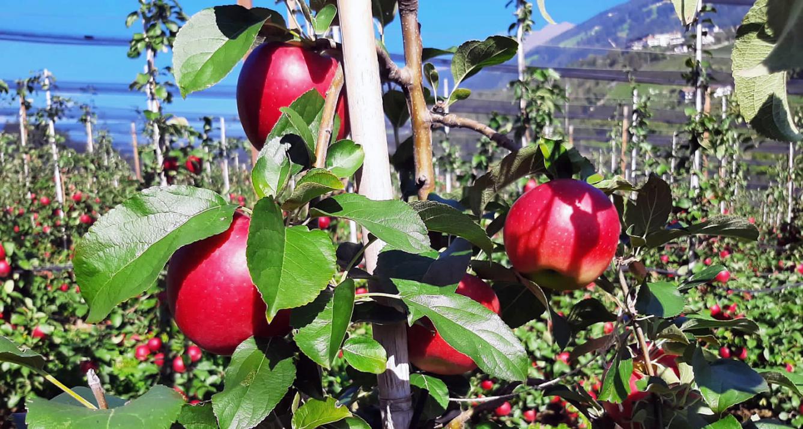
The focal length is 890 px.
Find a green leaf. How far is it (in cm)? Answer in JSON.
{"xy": [143, 242], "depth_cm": 56.3}
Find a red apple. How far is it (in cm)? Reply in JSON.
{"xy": [225, 288], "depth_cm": 60.3}
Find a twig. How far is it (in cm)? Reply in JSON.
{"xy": [328, 118], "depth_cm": 64.7}
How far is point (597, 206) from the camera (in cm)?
76.0
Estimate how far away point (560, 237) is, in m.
0.775
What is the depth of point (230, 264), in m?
0.604
